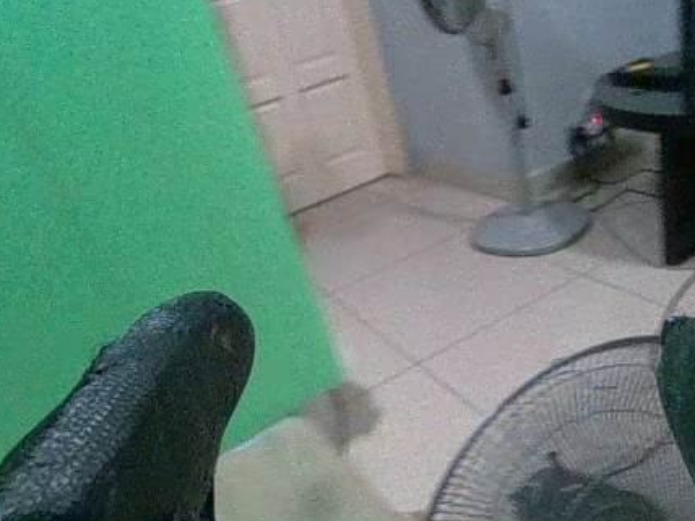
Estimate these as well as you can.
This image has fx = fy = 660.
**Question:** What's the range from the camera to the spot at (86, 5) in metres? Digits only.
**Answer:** 0.268

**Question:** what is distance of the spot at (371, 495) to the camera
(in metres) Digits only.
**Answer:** 0.298

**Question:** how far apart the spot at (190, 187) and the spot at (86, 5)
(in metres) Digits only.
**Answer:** 0.081

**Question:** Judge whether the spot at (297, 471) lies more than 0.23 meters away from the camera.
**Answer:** yes

